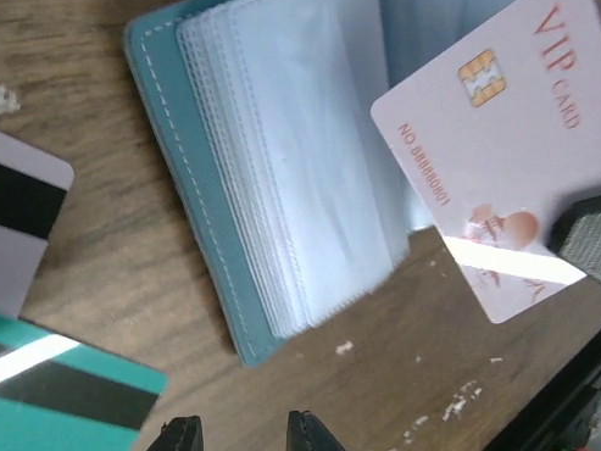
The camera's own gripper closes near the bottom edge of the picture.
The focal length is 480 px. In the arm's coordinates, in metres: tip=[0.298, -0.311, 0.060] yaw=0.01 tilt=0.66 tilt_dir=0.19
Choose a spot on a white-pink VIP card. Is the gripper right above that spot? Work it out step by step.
White-pink VIP card: pixel (510, 126)
Spot straight below the gripper: (135, 349)
Error right in the image ≈ 0.081 m
Error up in the image ≈ 0.058 m
Image right, in the arm's axes = (cos(yaw), sin(yaw)) = (cos(0.01), sin(0.01)) = (1.000, 0.010)
Image up, in the arm's axes = (-sin(yaw), cos(yaw)) = (-0.010, 1.000)
Move = error right × image right + error up × image up = 0.081 × (1.000, 0.010) + 0.058 × (-0.010, 1.000) = (0.080, 0.059) m
Target = tip + move = (0.298, -0.311) + (0.080, 0.059) = (0.378, -0.252) m
Distance to move = √(0.080² + 0.059²) = 0.099 m
Lined up (within 0.02 m)? 0.099 ≥ 0.02, so no
